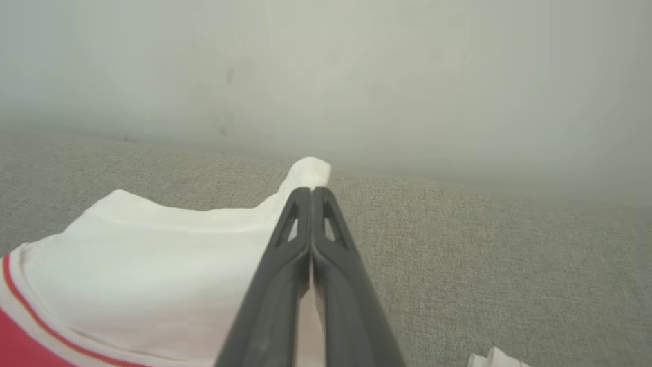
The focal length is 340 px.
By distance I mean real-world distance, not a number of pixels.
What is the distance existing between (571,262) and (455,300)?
0.098 meters

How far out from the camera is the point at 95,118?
1.617 feet

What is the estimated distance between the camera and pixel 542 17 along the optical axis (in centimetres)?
29.0

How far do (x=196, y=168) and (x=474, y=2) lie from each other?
0.946 feet

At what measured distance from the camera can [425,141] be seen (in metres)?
0.410

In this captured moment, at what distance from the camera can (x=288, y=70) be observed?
1.239ft

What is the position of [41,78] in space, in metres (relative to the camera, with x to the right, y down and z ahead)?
(-0.406, -0.149, 0.456)

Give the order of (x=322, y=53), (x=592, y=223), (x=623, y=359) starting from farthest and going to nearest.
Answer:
(x=322, y=53) → (x=592, y=223) → (x=623, y=359)

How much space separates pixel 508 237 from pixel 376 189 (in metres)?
0.104

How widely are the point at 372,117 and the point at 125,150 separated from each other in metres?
0.263

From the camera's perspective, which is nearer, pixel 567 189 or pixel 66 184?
pixel 66 184

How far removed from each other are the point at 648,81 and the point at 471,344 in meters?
0.313

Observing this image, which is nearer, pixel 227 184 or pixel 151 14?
pixel 227 184

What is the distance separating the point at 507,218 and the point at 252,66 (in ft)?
0.988

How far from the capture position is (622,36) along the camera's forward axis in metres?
0.287

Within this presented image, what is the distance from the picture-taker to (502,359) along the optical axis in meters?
0.175

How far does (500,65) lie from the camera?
328 millimetres

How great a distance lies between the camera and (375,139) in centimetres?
42.3

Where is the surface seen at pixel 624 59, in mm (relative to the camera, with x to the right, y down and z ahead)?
(274, -114, 299)

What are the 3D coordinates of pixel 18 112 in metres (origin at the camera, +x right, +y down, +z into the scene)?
(-0.497, -0.114, 0.517)

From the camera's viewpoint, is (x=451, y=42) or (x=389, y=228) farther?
(x=451, y=42)

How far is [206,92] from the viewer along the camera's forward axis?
42.1 cm

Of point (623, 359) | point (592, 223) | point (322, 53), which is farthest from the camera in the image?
point (322, 53)
